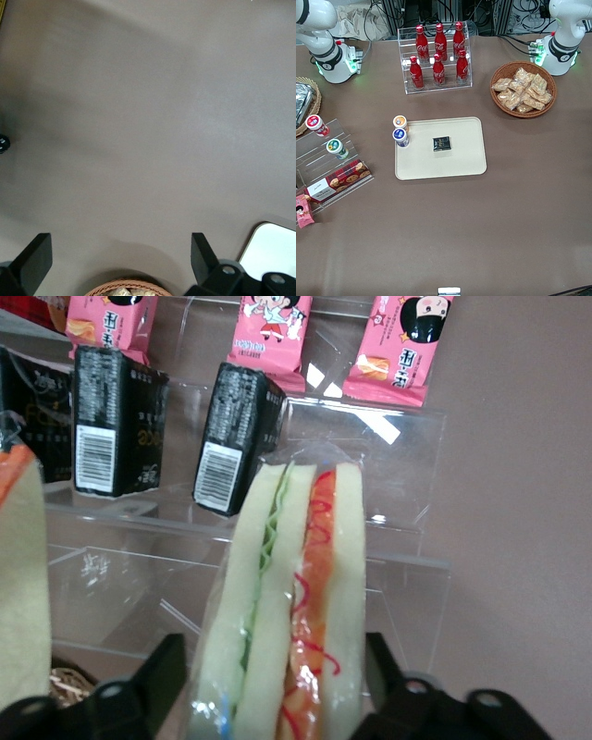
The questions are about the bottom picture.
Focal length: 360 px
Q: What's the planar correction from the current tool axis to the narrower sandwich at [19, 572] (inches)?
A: left 5 inches, up 1 inch
